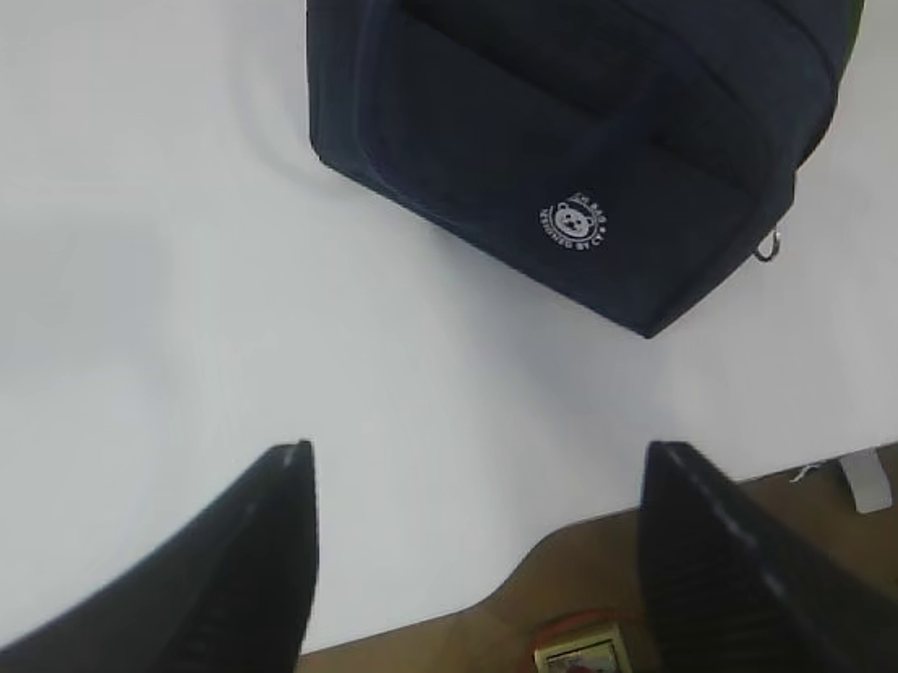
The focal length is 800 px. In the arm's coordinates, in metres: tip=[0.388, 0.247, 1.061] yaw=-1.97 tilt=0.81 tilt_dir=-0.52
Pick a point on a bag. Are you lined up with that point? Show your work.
Bag: pixel (597, 88)
Where the gripper would land if it went straight down: (394, 618)
Error right in the image ≈ 0.067 m
Error up in the image ≈ 0.194 m
Image right, in the arm's axes = (cos(yaw), sin(yaw)) = (cos(-1.97), sin(-1.97)) = (-0.389, -0.921)
Image up, in the arm's axes = (-sin(yaw), cos(yaw)) = (0.921, -0.389)
Move = error right × image right + error up × image up = 0.067 × (-0.389, -0.921) + 0.194 × (0.921, -0.389) = (0.153, -0.137) m
Target = tip + move = (0.388, 0.247) + (0.153, -0.137) = (0.541, 0.110) m
Length of the move = √(0.153² + (-0.137)²) = 0.205 m
Lined up (within 0.02 m)? 0.205 ≥ 0.02, so no
